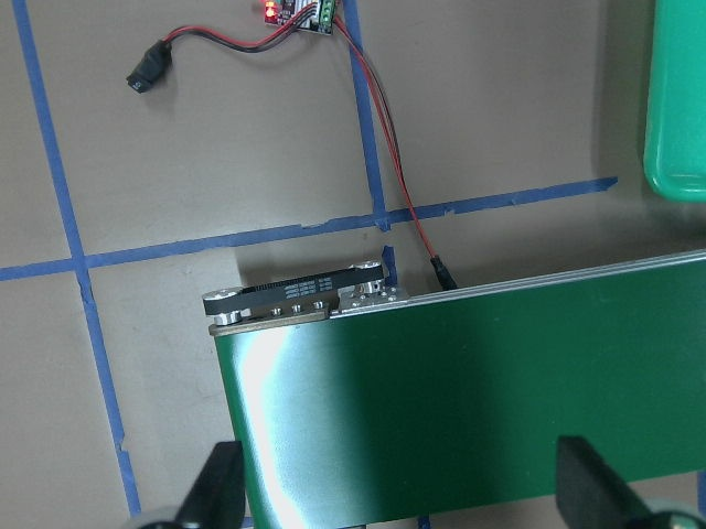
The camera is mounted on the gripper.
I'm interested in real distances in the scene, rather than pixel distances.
distance from pixel (x=118, y=81) to pixel (x=470, y=35): 26.3 centimeters.
pixel (x=634, y=374) camera distance: 33.9 centimeters.
pixel (x=70, y=511) camera range: 42.8 centimeters.
pixel (x=470, y=248) distance from lens: 40.0 centimeters.
